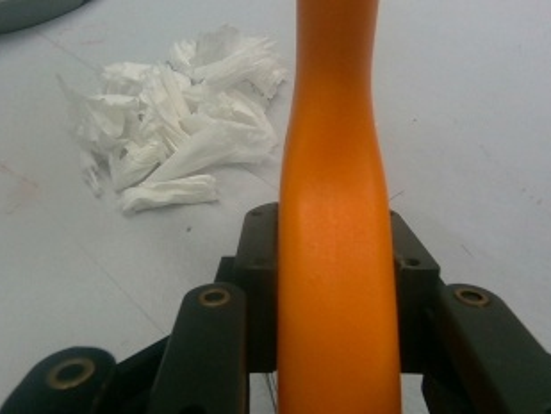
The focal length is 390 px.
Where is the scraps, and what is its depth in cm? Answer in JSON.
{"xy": [175, 134], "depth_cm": 21.6}
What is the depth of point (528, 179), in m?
0.194
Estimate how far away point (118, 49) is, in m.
0.298
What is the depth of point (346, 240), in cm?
7.8
